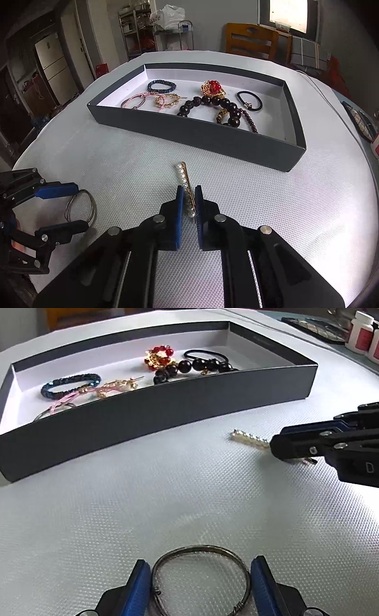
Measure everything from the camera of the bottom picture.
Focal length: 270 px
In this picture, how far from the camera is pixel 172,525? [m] Around 0.144 metres.
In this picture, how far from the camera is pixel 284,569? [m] Around 0.124 metres.
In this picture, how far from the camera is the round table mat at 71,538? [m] Around 0.136 metres.
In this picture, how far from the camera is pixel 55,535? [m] Around 0.137 metres.
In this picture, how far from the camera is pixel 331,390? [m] Around 0.286 metres.
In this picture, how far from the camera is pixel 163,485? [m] Around 0.166 metres.
